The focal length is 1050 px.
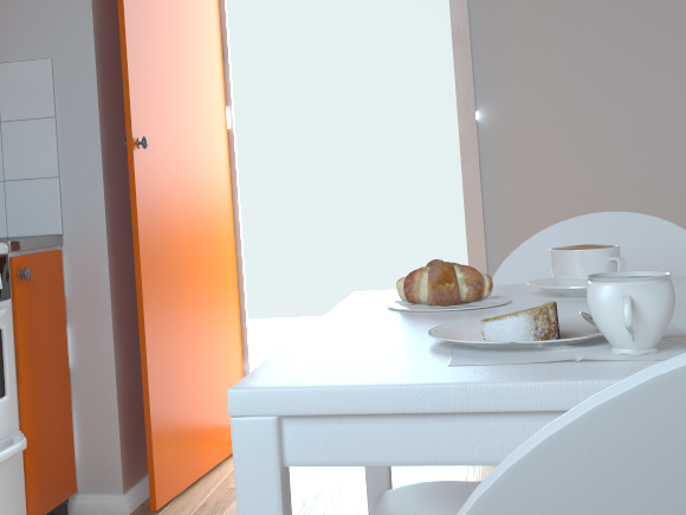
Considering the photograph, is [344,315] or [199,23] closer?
[344,315]

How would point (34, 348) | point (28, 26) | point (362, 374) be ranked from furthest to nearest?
point (28, 26) → point (34, 348) → point (362, 374)

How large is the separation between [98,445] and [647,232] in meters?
1.99

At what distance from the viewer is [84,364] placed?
3212 mm

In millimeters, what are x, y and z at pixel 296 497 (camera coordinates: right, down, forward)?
(-148, 740, 3317)

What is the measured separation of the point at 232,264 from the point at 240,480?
3061 mm

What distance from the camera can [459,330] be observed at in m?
1.16

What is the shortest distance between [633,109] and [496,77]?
491 mm

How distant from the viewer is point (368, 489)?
1.72 meters

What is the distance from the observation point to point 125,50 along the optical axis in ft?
10.2

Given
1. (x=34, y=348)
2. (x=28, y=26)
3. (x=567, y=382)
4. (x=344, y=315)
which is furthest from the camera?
(x=28, y=26)

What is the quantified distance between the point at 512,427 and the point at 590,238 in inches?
40.4

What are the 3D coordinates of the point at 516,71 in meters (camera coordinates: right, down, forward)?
(0.63, -0.68, 3.86)

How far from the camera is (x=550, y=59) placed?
384cm

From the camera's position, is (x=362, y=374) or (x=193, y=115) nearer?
(x=362, y=374)

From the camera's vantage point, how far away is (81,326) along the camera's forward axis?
320 cm

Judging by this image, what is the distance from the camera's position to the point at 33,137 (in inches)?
125

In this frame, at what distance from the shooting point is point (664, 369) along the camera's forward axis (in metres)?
0.48

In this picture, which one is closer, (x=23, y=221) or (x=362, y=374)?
(x=362, y=374)

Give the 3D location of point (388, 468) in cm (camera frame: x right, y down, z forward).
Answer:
(7, 33, 171)

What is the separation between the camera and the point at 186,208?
3.53m

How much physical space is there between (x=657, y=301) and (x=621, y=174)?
299 centimetres

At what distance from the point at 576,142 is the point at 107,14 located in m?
1.74
